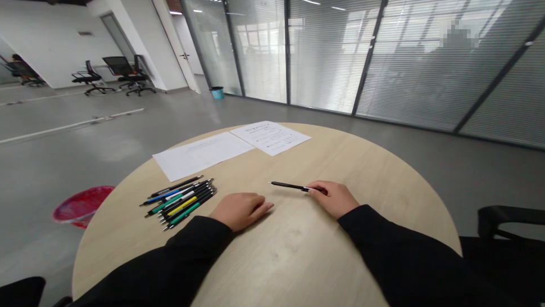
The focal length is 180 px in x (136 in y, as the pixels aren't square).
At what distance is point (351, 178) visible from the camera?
0.508 meters

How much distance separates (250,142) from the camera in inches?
28.02

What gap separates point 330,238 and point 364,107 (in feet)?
8.575

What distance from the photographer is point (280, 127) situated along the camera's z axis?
82.3 cm

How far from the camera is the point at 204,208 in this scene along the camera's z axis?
0.450 meters

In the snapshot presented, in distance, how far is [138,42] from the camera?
3935 millimetres

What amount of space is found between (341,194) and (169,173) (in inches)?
19.34

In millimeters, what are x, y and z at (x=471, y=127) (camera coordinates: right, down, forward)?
(2156, -381, 1832)

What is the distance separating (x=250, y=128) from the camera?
2.669ft

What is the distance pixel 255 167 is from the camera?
0.583 metres

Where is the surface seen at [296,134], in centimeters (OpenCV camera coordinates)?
(10.3, -10.8, 75.3)

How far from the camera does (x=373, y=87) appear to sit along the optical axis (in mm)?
2564

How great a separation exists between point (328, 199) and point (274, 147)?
344mm

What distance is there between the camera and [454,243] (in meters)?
0.352

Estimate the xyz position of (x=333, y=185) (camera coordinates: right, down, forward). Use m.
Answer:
(0.135, 0.092, 0.402)
